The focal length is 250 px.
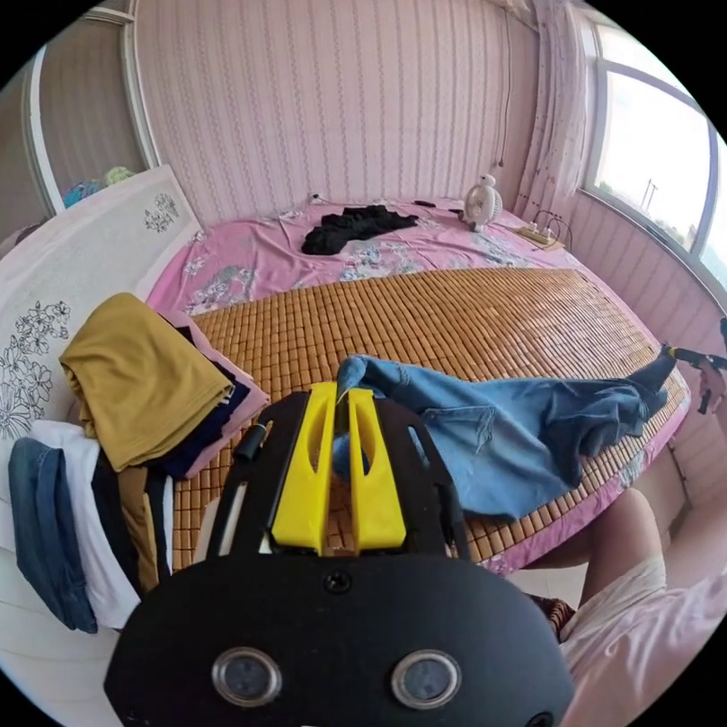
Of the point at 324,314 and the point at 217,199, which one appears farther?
the point at 217,199

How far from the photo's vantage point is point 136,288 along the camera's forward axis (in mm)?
880

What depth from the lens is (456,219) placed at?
60.26 inches

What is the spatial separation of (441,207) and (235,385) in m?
1.95

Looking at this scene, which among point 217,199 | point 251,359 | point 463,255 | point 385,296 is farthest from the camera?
point 217,199

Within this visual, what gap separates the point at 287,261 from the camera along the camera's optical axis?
112.1cm

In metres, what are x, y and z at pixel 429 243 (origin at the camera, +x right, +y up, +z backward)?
(0.348, 0.629, -1.237)

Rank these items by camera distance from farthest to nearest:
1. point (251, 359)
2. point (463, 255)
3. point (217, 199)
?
point (217, 199)
point (463, 255)
point (251, 359)

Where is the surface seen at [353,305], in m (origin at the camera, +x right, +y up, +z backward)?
(-0.033, 0.202, -0.878)

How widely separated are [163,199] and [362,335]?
1.65 metres

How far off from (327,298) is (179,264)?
107.5 centimetres

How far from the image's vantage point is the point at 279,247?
48.65 inches

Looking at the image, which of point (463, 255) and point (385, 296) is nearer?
point (385, 296)

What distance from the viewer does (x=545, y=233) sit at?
1.41 metres

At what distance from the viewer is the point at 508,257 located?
3.940ft

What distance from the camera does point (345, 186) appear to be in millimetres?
1776

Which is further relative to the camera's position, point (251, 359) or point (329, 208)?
point (329, 208)

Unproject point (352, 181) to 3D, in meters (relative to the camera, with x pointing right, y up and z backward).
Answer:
(-0.065, 1.475, -1.757)

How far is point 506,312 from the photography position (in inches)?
34.57

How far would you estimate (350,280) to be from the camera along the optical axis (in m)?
0.99

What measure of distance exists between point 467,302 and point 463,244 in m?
0.56

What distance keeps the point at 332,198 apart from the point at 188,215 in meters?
1.14

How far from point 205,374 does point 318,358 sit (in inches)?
13.26
